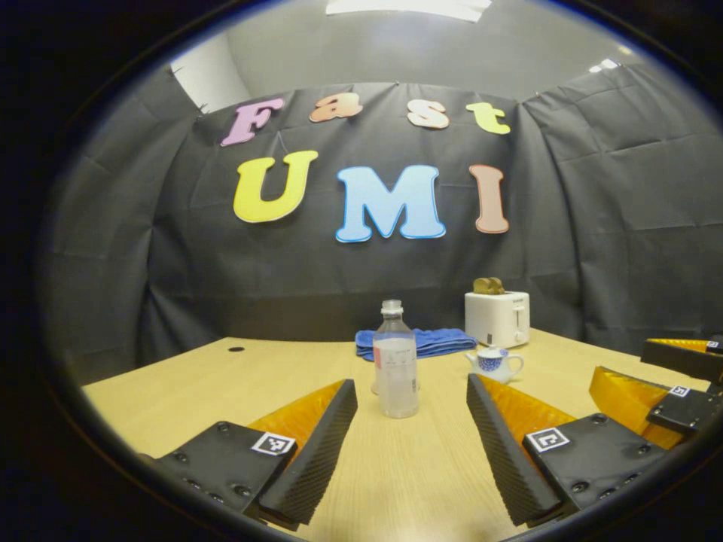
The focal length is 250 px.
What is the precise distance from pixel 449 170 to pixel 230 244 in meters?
0.773

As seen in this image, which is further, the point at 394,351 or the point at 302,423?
the point at 394,351

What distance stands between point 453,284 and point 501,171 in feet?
1.575

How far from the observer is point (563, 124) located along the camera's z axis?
435 millimetres

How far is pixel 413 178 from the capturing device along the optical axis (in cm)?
69.1

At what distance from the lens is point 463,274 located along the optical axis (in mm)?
655

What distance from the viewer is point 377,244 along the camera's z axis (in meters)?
0.690

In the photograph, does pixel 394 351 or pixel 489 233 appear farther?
pixel 489 233

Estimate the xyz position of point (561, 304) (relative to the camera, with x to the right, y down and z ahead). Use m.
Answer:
(0.629, 0.120, 0.565)

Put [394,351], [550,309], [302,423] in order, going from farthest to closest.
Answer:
[550,309]
[394,351]
[302,423]

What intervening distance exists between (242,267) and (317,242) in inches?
10.86

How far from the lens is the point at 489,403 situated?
0.086 m

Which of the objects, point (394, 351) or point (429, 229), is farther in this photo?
point (429, 229)

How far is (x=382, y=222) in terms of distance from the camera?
0.692m

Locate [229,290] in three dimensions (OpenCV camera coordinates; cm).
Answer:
(-45.6, 6.9, 73.4)

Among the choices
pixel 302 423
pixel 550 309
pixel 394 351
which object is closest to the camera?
pixel 302 423

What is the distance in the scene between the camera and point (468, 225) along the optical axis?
0.660 m

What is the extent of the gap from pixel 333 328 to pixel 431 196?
542 millimetres

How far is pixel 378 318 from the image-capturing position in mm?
679

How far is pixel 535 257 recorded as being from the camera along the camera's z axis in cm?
59.6

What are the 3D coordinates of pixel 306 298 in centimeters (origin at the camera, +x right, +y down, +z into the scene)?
(-16.8, 9.2, 70.8)

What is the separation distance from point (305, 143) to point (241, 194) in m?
0.299

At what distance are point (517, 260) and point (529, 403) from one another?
2.286ft
